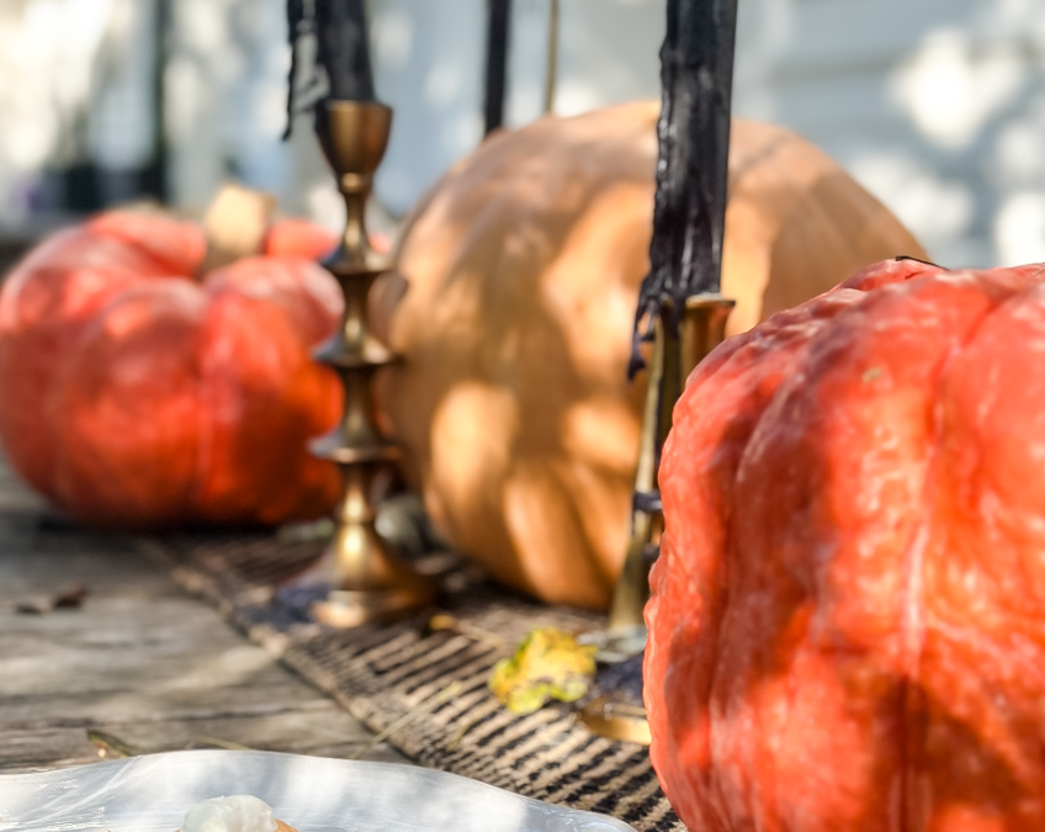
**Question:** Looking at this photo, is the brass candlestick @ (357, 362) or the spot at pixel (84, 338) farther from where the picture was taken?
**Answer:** spot at pixel (84, 338)

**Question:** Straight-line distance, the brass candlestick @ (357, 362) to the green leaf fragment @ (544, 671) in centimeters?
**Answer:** 18.0

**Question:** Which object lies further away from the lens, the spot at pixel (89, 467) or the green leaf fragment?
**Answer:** spot at pixel (89, 467)

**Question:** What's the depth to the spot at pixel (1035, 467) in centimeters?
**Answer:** 48.3

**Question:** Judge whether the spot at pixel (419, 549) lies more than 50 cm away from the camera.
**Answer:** Yes

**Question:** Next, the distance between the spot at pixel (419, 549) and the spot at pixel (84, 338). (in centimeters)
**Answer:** 20.5

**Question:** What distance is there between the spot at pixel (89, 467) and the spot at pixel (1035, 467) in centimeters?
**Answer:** 59.2

